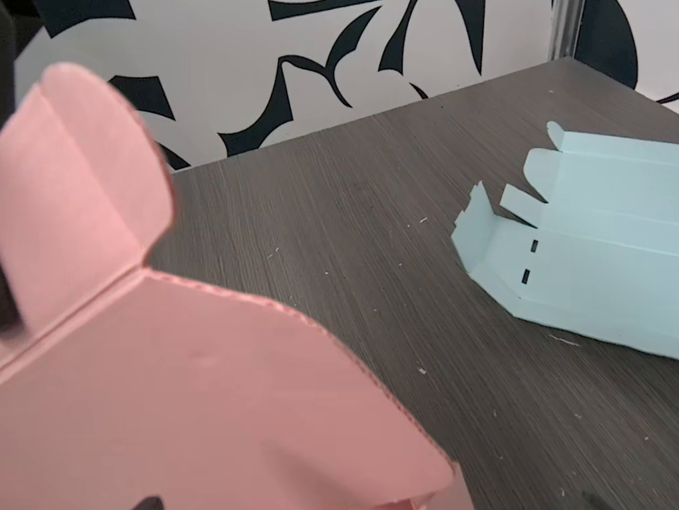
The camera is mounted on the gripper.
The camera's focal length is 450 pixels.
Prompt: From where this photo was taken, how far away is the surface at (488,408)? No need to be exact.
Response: 316 mm

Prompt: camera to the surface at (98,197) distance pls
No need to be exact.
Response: 103 mm

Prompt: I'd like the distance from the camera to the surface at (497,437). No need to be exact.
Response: 301 mm

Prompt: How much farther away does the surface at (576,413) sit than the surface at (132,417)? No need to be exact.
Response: 180 mm

